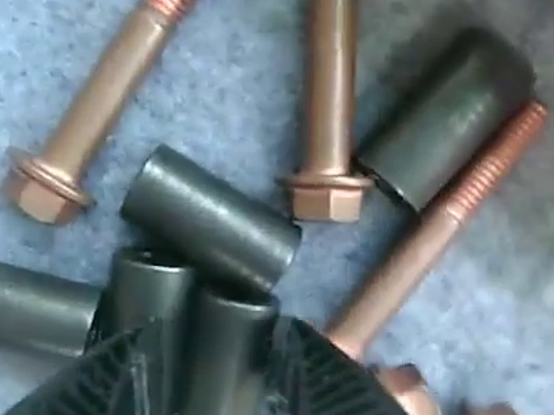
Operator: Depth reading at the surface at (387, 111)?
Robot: ~5 in.
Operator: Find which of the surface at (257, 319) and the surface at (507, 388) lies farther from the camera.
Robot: The surface at (507, 388).
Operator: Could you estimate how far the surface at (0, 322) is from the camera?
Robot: ~4 in.
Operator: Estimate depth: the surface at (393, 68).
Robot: ~5 in.
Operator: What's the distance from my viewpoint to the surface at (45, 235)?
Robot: ~5 in.
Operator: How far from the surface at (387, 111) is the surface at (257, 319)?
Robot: ~2 in.
